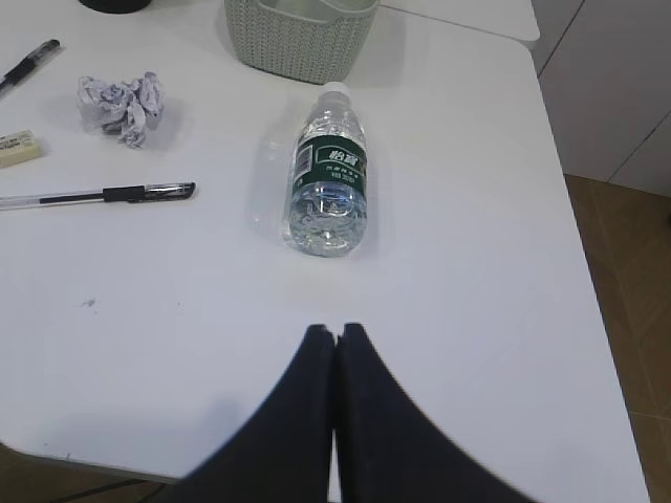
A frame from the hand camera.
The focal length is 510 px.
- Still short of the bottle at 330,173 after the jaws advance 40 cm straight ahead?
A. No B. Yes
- A
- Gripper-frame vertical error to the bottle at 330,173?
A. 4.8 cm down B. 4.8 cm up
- A
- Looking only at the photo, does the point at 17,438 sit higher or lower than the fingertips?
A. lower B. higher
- A
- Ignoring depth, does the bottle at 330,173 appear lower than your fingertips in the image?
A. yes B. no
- B
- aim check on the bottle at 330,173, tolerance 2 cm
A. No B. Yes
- A
